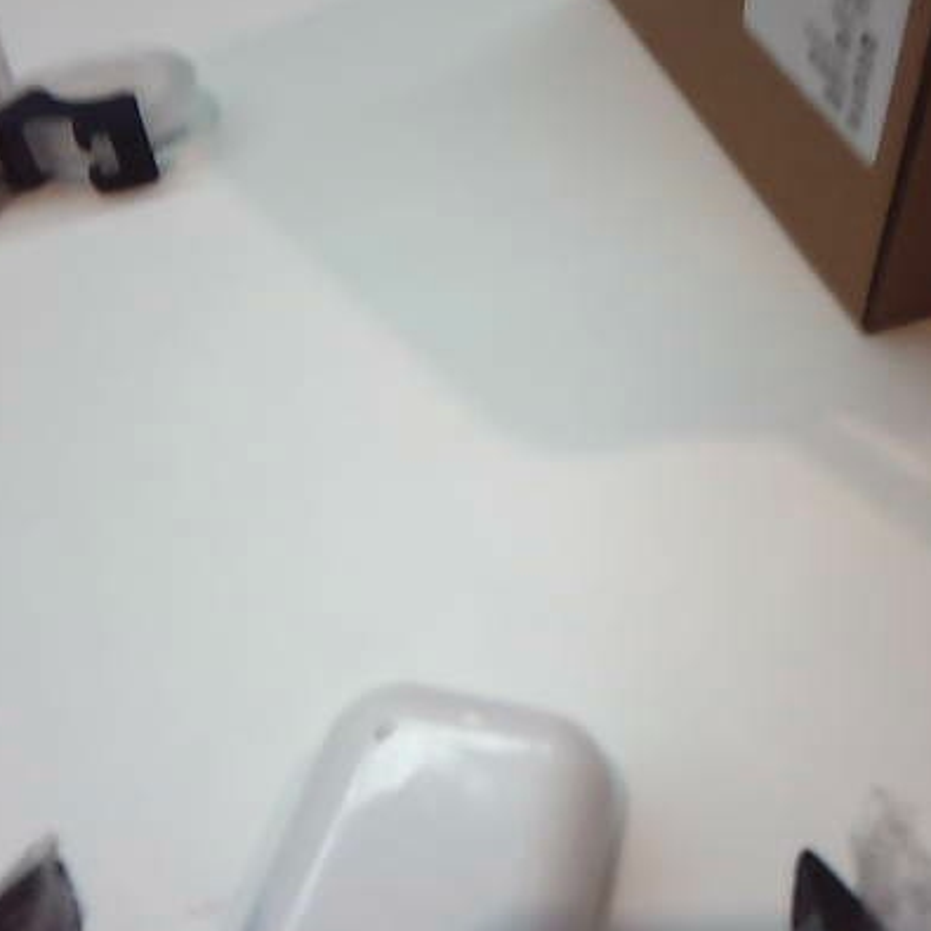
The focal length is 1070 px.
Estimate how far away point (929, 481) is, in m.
0.201
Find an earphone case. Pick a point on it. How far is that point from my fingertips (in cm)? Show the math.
Where the fingertips would meet: pixel (426, 894), depth ≈ 9.5 cm
Earphone case: pixel (430, 863), depth ≈ 13.9 cm
Forward = object depth − fingertip depth = 13.9 − 9.5 = 4.4 cm
Right of the fingertips ≈ -0.4 cm
Down from the fingertips ≈ 1.4 cm
Straight-line distance = √(forward² + right² + down²) = √(4.4² + (-0.4)² + 1.4²) = 4.6 cm
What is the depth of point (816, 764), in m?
0.166
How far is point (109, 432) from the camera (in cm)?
22.1
